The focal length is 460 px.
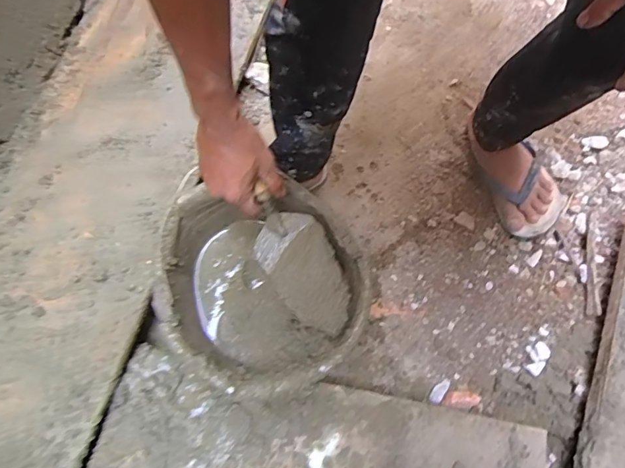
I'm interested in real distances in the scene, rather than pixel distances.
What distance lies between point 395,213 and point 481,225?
0.530ft

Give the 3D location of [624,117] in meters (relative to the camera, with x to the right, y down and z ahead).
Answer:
(0.603, -0.226, 0.891)

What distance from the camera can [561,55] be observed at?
526 mm

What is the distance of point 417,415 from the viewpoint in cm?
71.3

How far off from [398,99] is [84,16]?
2.107ft

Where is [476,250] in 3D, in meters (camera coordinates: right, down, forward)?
(0.304, 0.030, 0.853)

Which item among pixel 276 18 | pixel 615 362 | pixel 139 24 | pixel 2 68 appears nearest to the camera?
pixel 276 18

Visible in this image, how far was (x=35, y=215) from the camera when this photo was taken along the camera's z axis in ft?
2.534

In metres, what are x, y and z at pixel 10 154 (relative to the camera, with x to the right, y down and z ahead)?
(-0.531, -0.140, 0.824)

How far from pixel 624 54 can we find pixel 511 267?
1.466 feet

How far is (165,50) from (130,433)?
0.672 metres

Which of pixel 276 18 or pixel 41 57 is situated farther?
pixel 41 57

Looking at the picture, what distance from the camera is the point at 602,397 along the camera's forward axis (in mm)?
666

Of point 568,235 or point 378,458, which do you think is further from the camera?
point 568,235

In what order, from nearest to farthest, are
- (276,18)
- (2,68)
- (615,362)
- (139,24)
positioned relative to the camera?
(276,18), (615,362), (2,68), (139,24)

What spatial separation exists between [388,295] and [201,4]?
57.8cm

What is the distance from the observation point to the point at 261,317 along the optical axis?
2.364 ft

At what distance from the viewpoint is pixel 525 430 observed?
0.700m

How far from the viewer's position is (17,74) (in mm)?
812

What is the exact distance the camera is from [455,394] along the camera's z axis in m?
0.735

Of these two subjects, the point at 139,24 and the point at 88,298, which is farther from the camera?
the point at 139,24

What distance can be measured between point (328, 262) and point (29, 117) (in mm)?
634

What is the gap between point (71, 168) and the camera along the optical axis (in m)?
0.808
